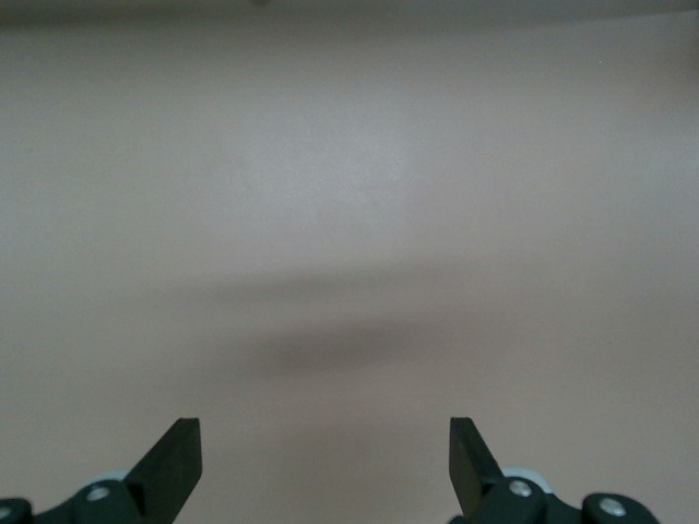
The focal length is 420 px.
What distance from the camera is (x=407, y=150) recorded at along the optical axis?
1.669ft

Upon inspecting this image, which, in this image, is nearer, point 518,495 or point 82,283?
point 518,495

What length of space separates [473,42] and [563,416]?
487 millimetres

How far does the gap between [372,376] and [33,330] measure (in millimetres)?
425

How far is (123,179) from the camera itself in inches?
19.64

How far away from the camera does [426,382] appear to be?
0.543 meters

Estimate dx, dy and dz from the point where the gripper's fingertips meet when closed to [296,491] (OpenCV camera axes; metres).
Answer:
(-0.063, 0.230, 0.381)

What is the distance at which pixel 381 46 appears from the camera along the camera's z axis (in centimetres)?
50.2

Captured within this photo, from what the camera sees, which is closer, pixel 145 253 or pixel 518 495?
pixel 518 495

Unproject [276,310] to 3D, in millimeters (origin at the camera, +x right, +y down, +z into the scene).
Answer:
(-95, 55, 529)

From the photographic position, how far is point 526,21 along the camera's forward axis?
1.657 feet

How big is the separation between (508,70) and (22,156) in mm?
590

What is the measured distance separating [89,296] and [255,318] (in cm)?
20.4

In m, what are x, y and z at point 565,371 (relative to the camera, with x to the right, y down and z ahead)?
(0.276, 0.137, 0.547)

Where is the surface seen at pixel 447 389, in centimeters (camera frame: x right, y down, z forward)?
(12.1, 15.8, 54.4)

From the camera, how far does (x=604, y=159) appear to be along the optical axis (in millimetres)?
520

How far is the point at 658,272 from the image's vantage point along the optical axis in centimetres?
53.9

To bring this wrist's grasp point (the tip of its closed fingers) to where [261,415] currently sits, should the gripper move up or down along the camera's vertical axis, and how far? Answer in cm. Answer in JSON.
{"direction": "down", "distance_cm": 12.7}

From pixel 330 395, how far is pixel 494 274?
10.16 inches

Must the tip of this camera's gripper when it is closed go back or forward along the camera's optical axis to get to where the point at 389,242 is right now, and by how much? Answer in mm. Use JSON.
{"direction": "forward", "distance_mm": 357}

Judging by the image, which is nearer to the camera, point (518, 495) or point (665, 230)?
point (518, 495)

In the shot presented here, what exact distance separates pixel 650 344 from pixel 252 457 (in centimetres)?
54.9

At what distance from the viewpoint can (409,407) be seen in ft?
1.787

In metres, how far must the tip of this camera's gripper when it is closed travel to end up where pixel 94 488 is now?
0.081

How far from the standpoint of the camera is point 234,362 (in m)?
0.532
